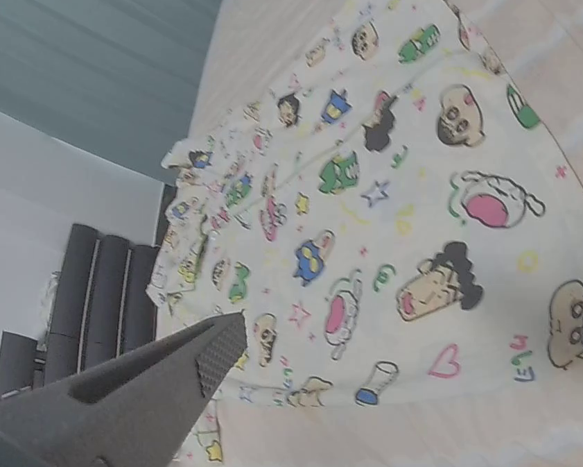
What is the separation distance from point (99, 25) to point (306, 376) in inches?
74.08

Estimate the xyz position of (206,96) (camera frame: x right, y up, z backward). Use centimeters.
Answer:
(-22.5, 32.5, -87.4)

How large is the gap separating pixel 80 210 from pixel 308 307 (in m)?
2.135

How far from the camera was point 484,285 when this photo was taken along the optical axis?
0.187 metres

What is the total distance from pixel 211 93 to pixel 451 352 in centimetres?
81.0

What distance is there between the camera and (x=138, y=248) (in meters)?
2.166

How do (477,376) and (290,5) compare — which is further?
(290,5)

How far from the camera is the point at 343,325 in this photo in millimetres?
273

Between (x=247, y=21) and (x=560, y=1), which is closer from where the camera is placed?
(x=560, y=1)

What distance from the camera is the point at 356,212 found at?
290 millimetres

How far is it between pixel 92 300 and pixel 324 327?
6.322ft

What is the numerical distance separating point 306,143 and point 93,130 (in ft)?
6.984

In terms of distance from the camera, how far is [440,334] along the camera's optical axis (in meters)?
0.206

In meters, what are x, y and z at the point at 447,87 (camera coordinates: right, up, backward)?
(0.116, 0.109, -0.239)

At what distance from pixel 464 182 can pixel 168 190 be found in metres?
2.578

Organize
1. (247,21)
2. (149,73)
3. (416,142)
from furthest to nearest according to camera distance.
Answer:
(149,73), (247,21), (416,142)

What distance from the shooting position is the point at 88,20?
4.901 ft

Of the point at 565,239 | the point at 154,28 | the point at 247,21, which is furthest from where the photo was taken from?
the point at 154,28

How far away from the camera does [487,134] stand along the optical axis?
0.203 m

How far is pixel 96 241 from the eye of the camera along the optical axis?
2.046m

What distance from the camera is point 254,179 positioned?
462 mm

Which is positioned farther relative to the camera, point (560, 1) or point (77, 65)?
point (77, 65)

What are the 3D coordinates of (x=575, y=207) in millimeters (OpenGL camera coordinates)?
(145, 6, -150)
